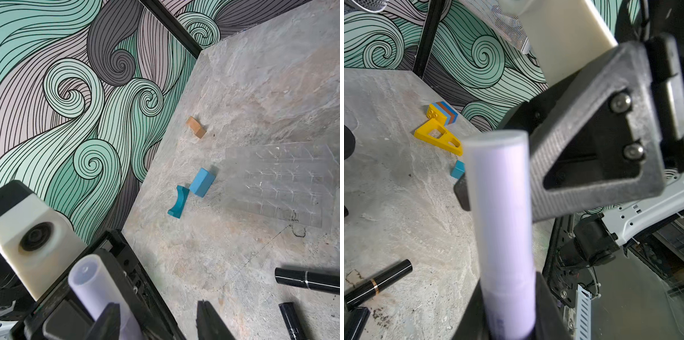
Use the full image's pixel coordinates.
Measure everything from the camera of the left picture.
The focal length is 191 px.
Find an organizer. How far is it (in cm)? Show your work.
Pixel: (281, 182)
Edge pixels: (269, 217), (281, 143)
Size in the image = √((281 − 269)² + (217 − 143)²) = 75 px
Physical size ≈ 11.8 cm
Depth = focal length × physical size ÷ size in the image = 191 × 11.8 ÷ 75 = 30.1 cm
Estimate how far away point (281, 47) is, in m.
0.38
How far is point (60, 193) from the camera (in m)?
0.60
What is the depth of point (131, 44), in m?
0.63
